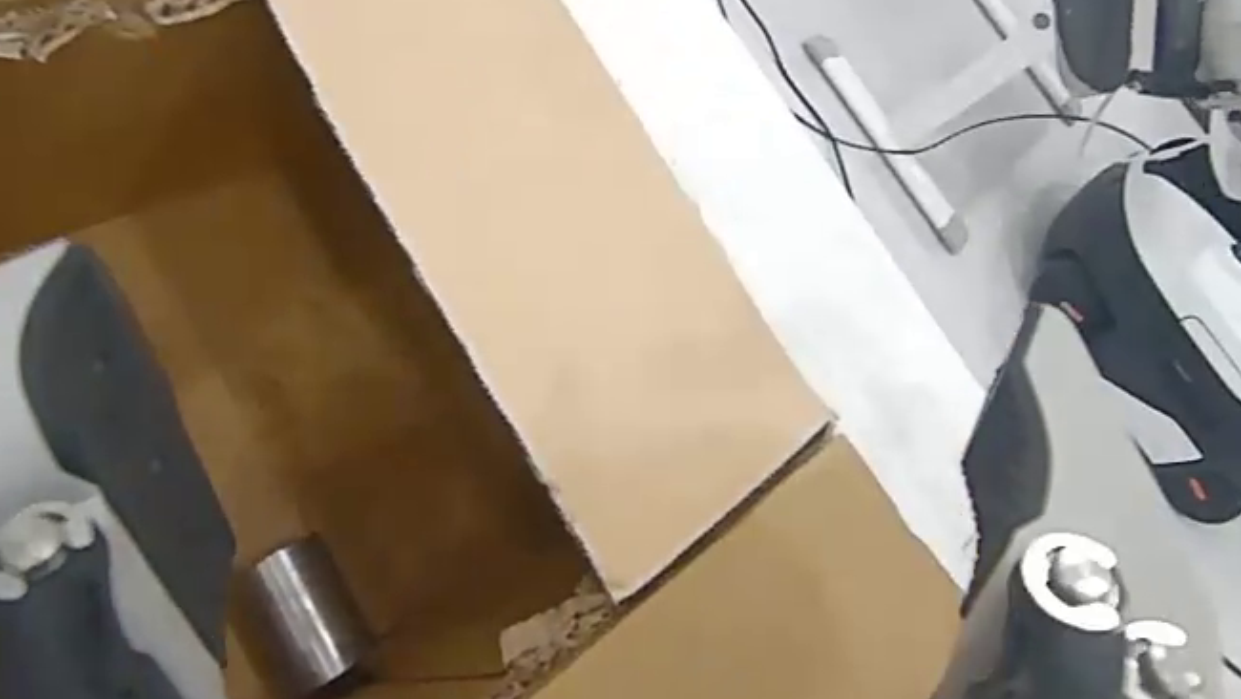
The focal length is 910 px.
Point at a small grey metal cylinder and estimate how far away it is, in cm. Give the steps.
Pixel: (296, 617)
Endpoints: (246, 650), (352, 597)
Span in the image = sqrt((352 - 246)**2 + (650 - 597)**2) = 119 px
Real span ~ 4.2 cm
Depth = focal length * real span / span in the image = 910 * 4.2 / 119 = 32.1 cm
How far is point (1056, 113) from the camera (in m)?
2.138
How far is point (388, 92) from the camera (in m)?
0.295
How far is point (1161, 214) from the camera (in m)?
1.609
